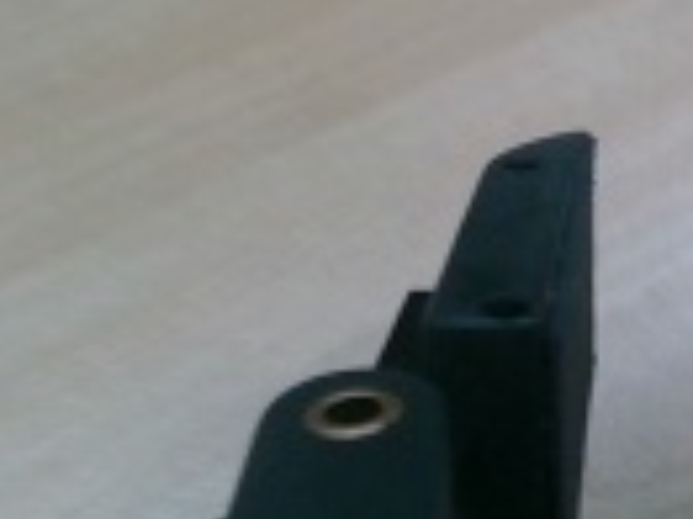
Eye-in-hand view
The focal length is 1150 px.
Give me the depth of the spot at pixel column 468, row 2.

Around 17 cm

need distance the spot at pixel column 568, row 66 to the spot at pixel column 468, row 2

Around 2 cm

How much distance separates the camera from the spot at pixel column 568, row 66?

Around 16 cm

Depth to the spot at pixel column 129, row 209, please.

Around 16 cm

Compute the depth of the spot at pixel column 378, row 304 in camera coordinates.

Around 15 cm

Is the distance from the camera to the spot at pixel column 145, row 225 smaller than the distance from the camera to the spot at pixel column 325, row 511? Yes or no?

No

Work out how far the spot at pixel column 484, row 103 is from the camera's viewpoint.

Around 16 cm

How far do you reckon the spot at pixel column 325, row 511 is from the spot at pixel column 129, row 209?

Around 10 cm

